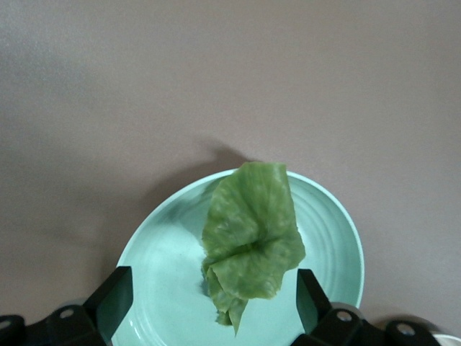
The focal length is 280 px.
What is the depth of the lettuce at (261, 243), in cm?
20.6
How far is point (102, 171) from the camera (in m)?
0.189
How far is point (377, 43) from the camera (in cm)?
23.2
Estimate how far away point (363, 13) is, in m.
0.224
